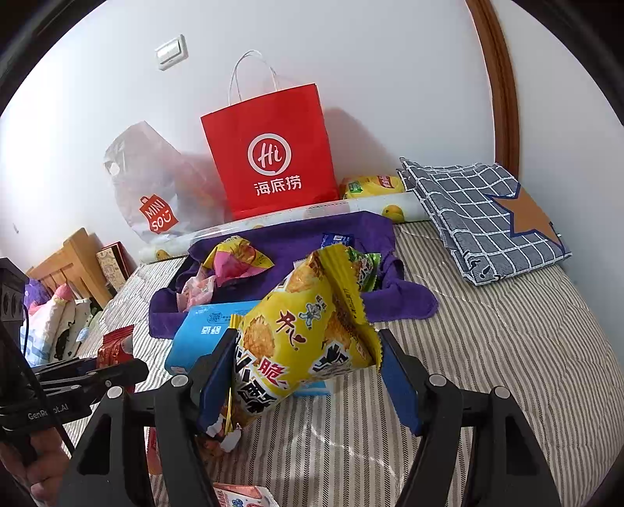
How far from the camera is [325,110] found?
452mm

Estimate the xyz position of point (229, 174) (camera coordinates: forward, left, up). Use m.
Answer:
(0.439, 0.158, 0.196)

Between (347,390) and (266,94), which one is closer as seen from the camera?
(347,390)

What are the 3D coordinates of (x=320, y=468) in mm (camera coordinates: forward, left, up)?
(145, -10, -158)

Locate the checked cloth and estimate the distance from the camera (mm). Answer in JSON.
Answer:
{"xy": [488, 218], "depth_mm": 316}

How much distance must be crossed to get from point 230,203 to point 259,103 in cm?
22.2

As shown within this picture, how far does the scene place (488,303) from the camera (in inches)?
9.22

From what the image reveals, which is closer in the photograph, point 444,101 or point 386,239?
point 386,239

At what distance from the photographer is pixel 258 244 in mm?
432

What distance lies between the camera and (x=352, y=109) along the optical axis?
0.446 metres

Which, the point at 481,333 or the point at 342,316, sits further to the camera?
the point at 481,333

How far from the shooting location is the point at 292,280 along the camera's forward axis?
0.091m

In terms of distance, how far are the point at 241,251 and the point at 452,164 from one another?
54.7cm

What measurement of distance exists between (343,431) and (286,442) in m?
0.049

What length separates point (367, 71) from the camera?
383mm

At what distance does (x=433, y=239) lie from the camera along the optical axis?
364 millimetres

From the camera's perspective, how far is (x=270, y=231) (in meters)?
0.425

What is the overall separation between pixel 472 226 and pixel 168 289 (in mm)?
483
